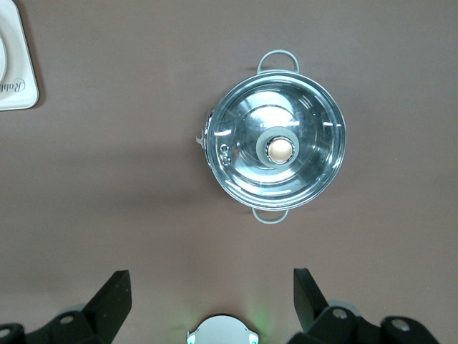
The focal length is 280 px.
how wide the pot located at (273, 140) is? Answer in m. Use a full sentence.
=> The real width of the pot located at (273, 140) is roughly 0.244 m.
